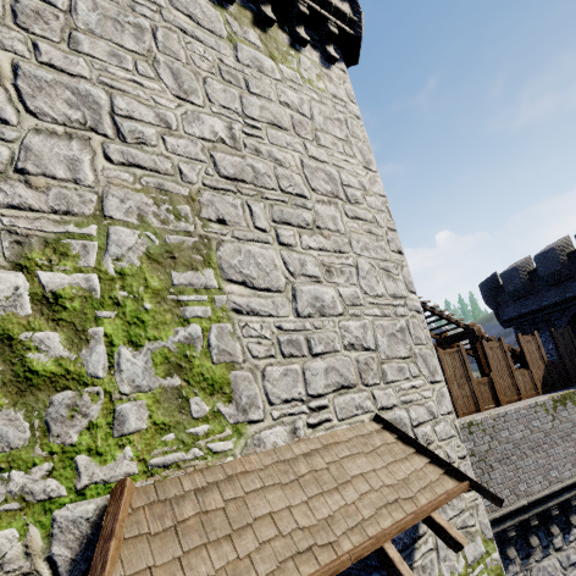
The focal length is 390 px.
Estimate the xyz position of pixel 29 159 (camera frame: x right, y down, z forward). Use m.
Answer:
(-2.85, -1.41, 4.22)

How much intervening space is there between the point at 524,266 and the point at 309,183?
21.1m

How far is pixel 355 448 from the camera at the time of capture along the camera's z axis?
556 cm

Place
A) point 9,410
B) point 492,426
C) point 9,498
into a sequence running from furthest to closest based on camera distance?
point 492,426, point 9,410, point 9,498

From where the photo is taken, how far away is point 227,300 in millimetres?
5292

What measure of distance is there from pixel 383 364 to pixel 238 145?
4534 millimetres

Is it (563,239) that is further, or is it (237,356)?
(563,239)

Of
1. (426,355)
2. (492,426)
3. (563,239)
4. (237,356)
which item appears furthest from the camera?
(563,239)

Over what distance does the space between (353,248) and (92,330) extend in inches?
206

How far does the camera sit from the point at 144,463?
3.78 metres

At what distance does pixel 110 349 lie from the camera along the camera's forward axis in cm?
400

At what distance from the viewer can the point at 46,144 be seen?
4416 millimetres

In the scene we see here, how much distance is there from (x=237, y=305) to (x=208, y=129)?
2.94 metres

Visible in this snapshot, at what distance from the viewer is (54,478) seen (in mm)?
3221

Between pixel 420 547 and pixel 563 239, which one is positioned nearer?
pixel 420 547

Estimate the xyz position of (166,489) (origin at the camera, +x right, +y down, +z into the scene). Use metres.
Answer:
(-1.25, 2.07, 3.74)

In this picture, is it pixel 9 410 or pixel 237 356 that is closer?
pixel 9 410

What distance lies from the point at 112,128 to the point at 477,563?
357 inches

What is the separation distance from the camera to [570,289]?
70.5ft

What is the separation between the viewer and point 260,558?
142 inches

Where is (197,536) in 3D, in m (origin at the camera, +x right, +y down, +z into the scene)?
(-0.88, 2.39, 3.50)

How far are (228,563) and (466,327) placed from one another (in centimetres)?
1344

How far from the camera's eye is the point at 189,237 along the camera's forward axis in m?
5.27
